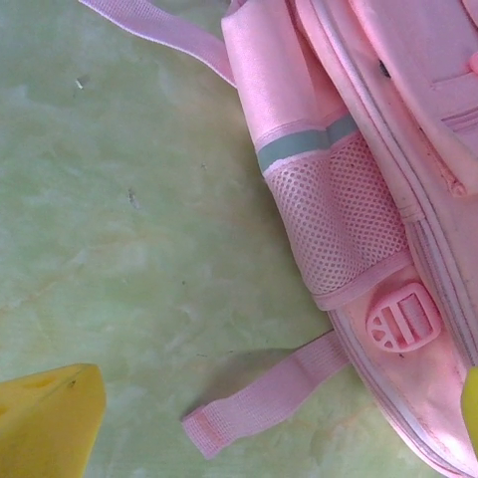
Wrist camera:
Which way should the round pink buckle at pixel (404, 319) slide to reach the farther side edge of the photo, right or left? left
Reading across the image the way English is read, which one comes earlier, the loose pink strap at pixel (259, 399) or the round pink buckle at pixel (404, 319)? the loose pink strap
